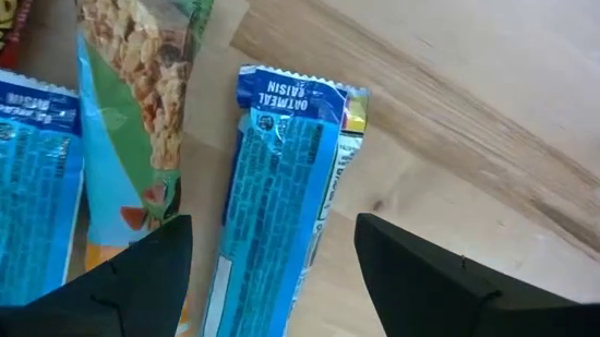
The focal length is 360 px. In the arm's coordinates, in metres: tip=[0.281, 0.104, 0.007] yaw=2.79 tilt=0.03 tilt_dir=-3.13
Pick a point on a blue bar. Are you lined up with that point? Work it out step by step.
Blue bar: at (277, 185)
Spot straight below the gripper: (282, 231)
Error right in the image ≈ -0.002 m
Error up in the image ≈ 0.016 m
Image right, in the arm's axes = (cos(yaw), sin(yaw)) = (cos(2.79), sin(2.79)) = (-0.939, 0.344)
Image up, in the arm's axes = (-sin(yaw), cos(yaw)) = (-0.344, -0.939)
Move = error right × image right + error up × image up = -0.002 × (-0.939, 0.344) + 0.016 × (-0.344, -0.939) = (-0.004, -0.016) m
Target = tip + move = (0.281, 0.104) + (-0.004, -0.016) = (0.277, 0.088) m
Distance to move = √((-0.004)² + (-0.016)²) = 0.016 m
Lined up (within 0.02 m)? 0.016 < 0.02, so yes
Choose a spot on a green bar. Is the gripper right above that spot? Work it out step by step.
Green bar: at (124, 98)
Spot straight below the gripper: (282, 231)
Error right in the image ≈ -0.040 m
Error up in the image ≈ 0.043 m
Image right, in the arm's axes = (cos(yaw), sin(yaw)) = (cos(2.79), sin(2.79)) = (-0.939, 0.344)
Image up, in the arm's axes = (-sin(yaw), cos(yaw)) = (-0.344, -0.939)
Move = error right × image right + error up × image up = -0.040 × (-0.939, 0.344) + 0.043 × (-0.344, -0.939) = (0.023, -0.054) m
Target = tip + move = (0.281, 0.104) + (0.023, -0.054) = (0.304, 0.050) m
Distance to move = √(0.023² + (-0.054)²) = 0.059 m
Lined up (within 0.02 m)? 0.059 ≥ 0.02, so no
